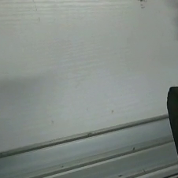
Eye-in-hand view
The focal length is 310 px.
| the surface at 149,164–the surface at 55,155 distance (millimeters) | 101 |
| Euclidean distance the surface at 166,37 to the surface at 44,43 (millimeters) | 120 |
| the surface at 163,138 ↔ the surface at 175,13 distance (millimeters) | 124 |
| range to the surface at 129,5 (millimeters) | 269 |
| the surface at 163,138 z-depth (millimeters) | 317 |
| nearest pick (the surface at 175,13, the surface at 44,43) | surface at 44,43 |
